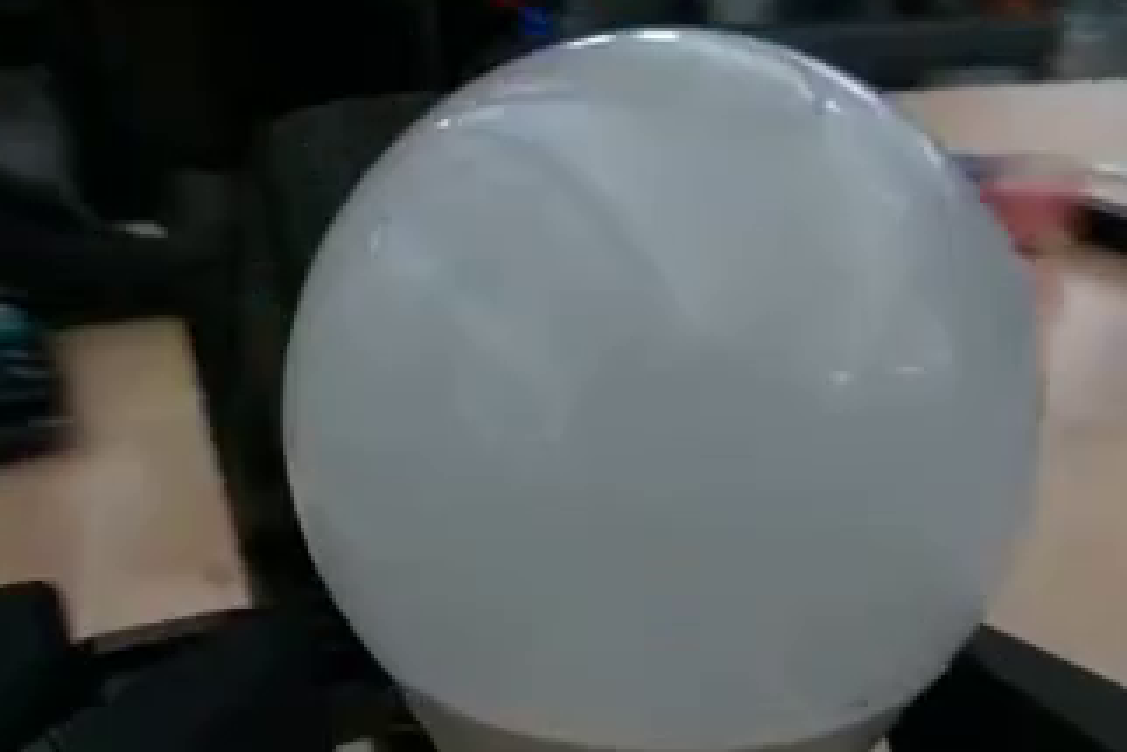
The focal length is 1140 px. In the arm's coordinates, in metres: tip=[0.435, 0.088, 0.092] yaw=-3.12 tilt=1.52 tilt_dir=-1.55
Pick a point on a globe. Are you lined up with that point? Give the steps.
Globe: at (656, 386)
Where the gripper would land, going straight down: below the image
Gap right in the image ≈ 0.001 m
Gap up in the image ≈ -0.026 m, ignoring height (the point only appears above the landing spot because of the viewpoint)
Image right, in the arm's axes = (cos(yaw), sin(yaw)) = (cos(-3.12), sin(-3.12)) = (-1.000, -0.022)
Image up, in the arm's axes = (-sin(yaw), cos(yaw)) = (0.022, -1.000)
Move = gap right × image right + gap up × image up = 0.001 × (-1.000, -0.022) + (-0.026) × (0.022, -1.000) = (-0.002, 0.026) m
Target = tip + move = (0.435, 0.088) + (-0.002, 0.026) = (0.433, 0.114) m
Distance to move = √((-0.002)² + 0.026²) = 0.026 m
Lined up (within 0.02 m)? 0.026 ≥ 0.02, so no
